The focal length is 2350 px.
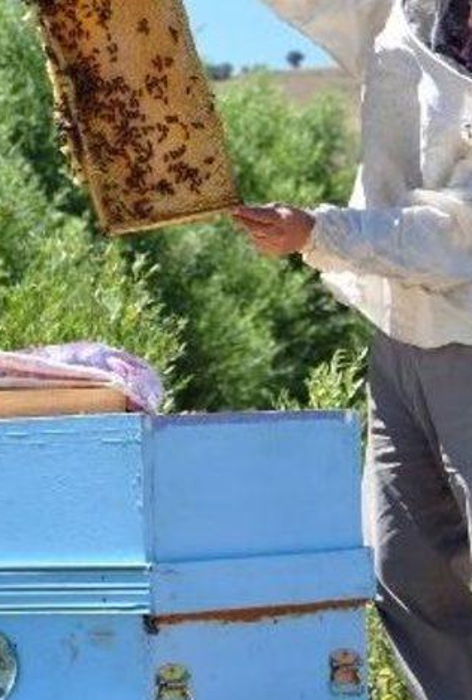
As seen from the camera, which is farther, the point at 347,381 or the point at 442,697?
the point at 347,381

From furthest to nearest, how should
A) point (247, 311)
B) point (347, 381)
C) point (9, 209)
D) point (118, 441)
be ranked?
1. point (247, 311)
2. point (9, 209)
3. point (347, 381)
4. point (118, 441)

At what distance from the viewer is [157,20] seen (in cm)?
475

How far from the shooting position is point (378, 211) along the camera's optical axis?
185 inches

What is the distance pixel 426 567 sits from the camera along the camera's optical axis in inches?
195

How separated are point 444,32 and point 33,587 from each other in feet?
4.72

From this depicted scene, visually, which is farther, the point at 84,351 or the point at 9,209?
the point at 9,209

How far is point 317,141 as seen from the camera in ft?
50.2

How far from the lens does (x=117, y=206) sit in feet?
15.7

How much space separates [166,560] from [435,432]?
0.82 meters

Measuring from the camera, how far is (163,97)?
4.76 metres

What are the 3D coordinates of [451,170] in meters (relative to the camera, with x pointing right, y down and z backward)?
(0.44, -0.37, -4.81)

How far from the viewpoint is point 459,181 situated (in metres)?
4.78

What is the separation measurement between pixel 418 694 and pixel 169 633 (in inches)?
35.4

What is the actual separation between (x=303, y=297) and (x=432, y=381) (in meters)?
8.33

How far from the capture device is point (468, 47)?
4.80m

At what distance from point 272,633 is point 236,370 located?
710 centimetres

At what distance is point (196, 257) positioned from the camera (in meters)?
12.5

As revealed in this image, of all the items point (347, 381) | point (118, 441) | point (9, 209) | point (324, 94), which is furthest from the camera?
point (324, 94)

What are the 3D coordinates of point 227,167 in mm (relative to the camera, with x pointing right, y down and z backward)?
(-17, -370, -4760)

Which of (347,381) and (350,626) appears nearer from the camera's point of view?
(350,626)

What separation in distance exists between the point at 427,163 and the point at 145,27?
643 millimetres

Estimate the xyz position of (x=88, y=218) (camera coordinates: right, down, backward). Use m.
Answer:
(-0.76, -0.68, -12.19)
